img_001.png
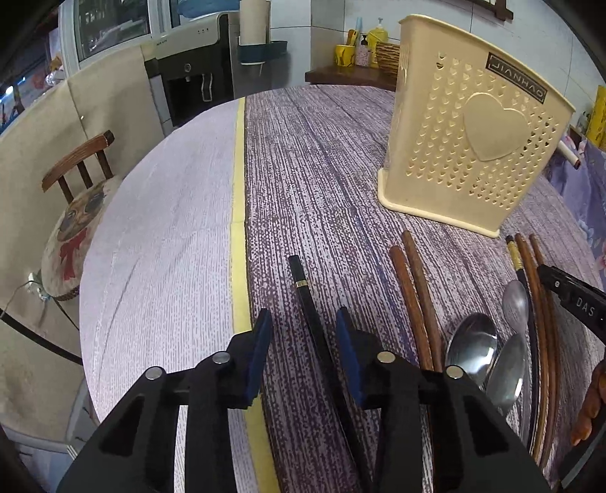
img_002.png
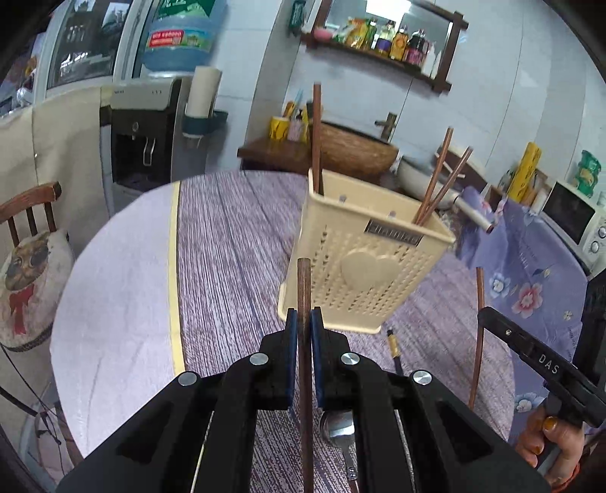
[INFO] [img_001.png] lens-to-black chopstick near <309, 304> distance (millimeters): 132
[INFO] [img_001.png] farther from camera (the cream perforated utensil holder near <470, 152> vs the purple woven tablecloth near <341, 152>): purple woven tablecloth
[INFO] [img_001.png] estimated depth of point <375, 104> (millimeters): 358
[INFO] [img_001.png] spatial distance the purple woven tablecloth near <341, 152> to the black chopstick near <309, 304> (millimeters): 179
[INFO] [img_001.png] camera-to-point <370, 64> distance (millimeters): 707
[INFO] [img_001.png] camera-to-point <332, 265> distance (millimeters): 150
